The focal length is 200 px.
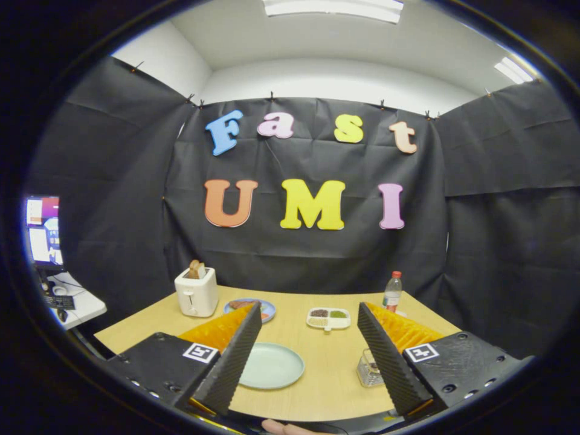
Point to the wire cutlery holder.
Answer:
[369, 370]

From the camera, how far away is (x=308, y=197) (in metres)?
1.09

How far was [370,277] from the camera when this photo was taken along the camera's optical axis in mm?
1040

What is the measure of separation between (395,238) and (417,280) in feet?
1.17

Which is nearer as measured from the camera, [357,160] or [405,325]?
[405,325]

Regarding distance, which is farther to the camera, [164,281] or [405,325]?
[164,281]

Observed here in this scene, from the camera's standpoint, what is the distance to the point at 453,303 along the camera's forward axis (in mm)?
745

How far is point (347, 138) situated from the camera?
1088 mm

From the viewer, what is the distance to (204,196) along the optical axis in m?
1.10

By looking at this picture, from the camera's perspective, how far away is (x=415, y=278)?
971 mm

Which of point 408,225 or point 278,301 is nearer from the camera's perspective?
point 278,301

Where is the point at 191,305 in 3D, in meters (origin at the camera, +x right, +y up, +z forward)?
(-0.349, -0.335, 0.537)

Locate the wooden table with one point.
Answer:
(310, 387)

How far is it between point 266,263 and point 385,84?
178.2cm

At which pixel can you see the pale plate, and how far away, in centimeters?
(274, 365), 35.1 centimeters

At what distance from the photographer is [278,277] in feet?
3.47

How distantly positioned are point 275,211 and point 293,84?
110.7cm

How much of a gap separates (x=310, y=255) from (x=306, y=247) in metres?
0.06

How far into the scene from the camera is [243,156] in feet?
3.61

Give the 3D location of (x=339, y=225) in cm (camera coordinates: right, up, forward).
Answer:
(27.7, -5.2, 107.6)
